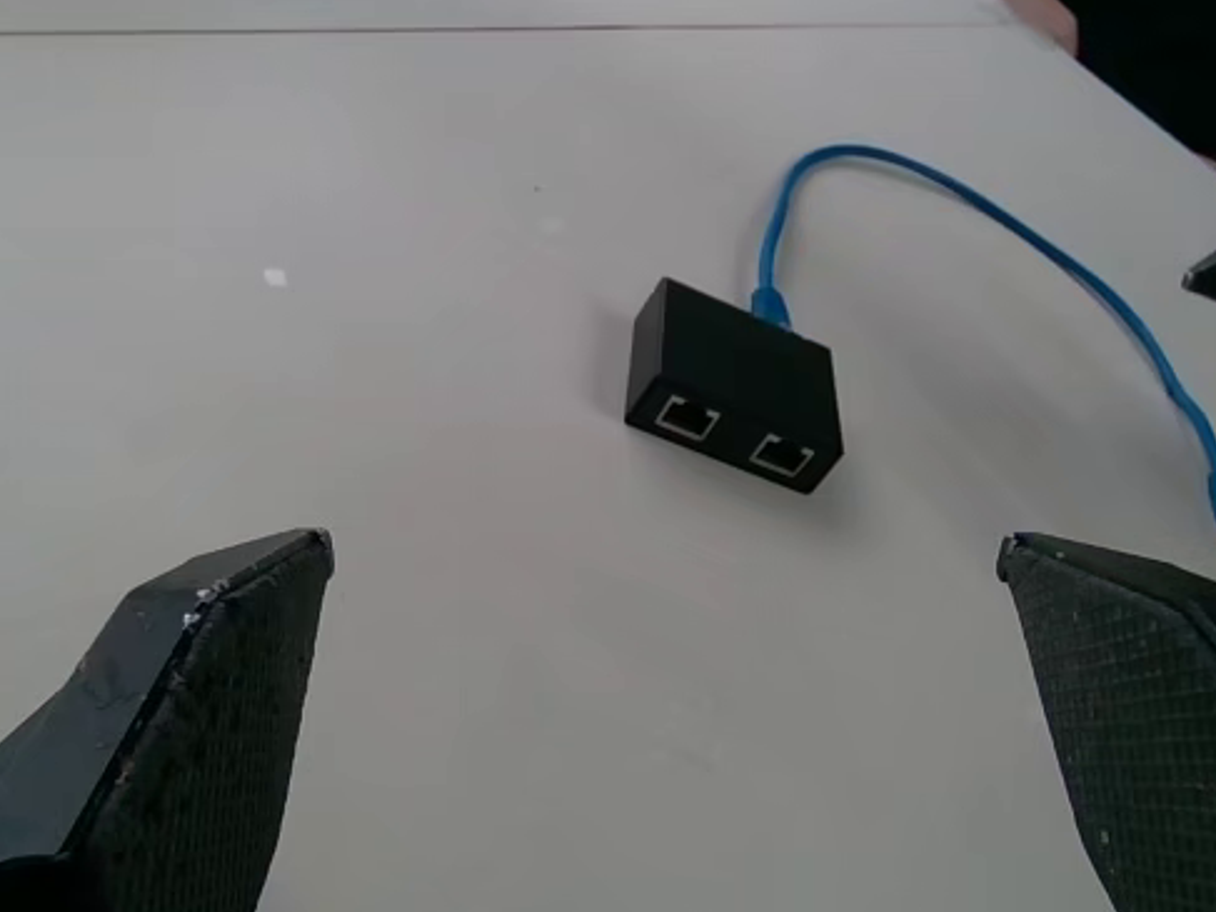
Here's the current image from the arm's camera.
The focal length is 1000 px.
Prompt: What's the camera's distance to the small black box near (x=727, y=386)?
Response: Estimated at 9.7 in.

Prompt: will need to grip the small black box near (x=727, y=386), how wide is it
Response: Somewhere near 2.3 in.

